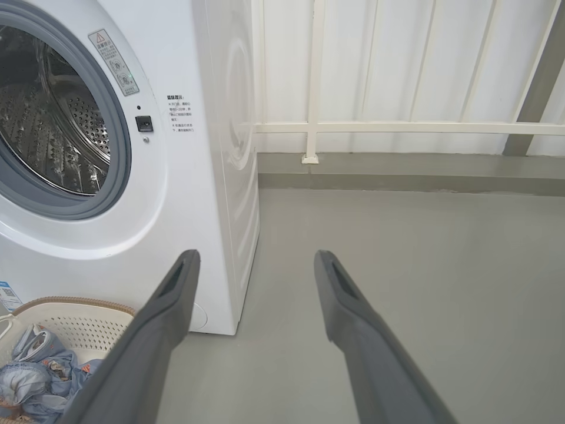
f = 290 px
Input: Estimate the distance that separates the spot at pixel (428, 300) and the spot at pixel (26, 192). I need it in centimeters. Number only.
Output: 87.6
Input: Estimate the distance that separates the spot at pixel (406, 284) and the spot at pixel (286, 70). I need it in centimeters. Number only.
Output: 87.2
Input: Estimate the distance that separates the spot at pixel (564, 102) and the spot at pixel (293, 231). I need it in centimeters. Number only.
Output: 116.3
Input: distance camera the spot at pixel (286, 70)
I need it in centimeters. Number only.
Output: 114.5
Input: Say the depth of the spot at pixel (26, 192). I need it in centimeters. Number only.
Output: 47.1
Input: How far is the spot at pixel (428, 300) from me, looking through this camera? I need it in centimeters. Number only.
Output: 72.6
